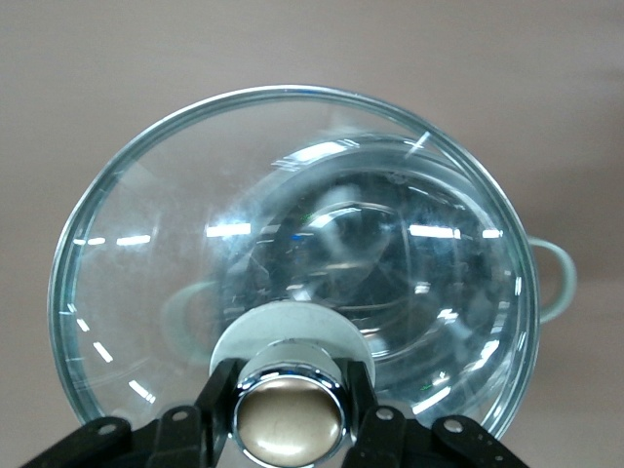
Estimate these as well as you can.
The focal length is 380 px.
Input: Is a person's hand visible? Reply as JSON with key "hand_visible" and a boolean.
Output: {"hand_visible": false}
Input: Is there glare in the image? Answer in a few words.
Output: Yes, bright reflections on glass
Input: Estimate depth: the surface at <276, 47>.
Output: The camera sees the surface at <276, 47> at a depth of 35.0 centimetres.
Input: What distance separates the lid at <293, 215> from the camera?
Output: The camera sees the lid at <293, 215> at a depth of 21.6 centimetres.
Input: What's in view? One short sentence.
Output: A clear glass lid with a round knob, a glass vessel with pale loop handles, black gripper fingers and a plain pale surface are in view.
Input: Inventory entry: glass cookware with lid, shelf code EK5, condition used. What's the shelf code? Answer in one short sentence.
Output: The shelf code is EK5.
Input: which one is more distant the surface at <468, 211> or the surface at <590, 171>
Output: Of the surface at <468, 211> and the surface at <590, 171>, the more distant from the viewpoint is the surface at <590, 171>.
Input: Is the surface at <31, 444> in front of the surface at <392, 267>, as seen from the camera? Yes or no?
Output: no
